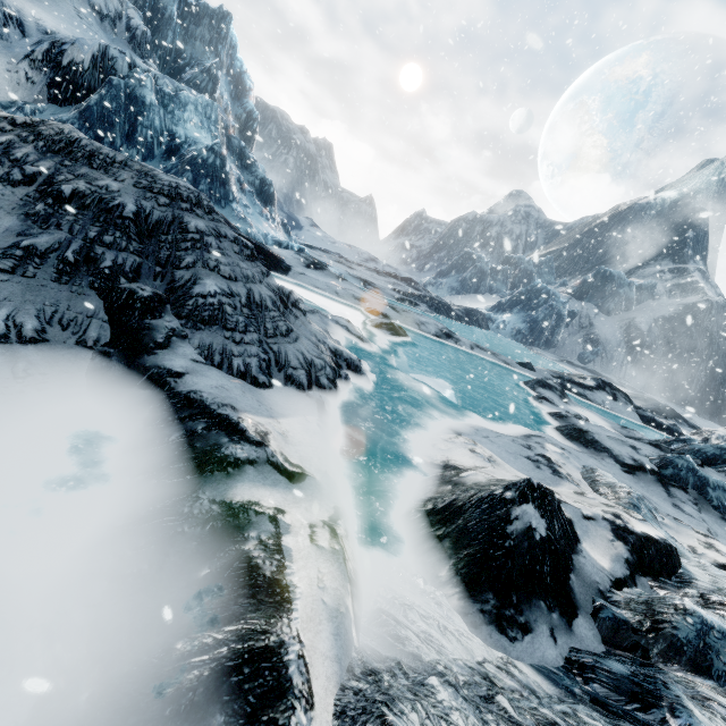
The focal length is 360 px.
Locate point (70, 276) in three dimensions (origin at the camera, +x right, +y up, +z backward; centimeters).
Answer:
(-243, 72, -302)

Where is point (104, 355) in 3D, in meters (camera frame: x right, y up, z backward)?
(-1.95, 0.06, -2.75)

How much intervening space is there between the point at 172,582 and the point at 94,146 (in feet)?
15.9

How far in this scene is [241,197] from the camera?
16.7 m

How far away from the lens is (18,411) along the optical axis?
212 centimetres

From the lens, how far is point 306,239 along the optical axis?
63.7m

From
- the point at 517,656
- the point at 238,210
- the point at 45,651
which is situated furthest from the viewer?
the point at 238,210

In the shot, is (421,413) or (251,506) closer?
(251,506)

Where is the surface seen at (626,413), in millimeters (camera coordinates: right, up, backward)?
(9281, -1776, -12773)

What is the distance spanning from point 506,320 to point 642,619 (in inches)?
1309

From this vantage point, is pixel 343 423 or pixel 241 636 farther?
pixel 343 423

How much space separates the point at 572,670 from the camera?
1691 mm

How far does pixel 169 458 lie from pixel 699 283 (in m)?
53.0

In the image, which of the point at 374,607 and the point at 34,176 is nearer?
the point at 374,607

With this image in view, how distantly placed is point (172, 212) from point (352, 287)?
9.53 m

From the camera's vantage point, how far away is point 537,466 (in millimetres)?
3982

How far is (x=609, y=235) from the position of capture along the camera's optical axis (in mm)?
51062

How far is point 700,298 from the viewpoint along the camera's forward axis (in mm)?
37156

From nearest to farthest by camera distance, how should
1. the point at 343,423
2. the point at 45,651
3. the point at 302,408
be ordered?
the point at 45,651 < the point at 302,408 < the point at 343,423

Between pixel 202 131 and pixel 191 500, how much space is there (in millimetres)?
19448

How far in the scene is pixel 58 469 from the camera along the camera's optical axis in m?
1.98

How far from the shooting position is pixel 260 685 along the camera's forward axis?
120 centimetres

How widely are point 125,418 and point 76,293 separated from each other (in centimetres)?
135
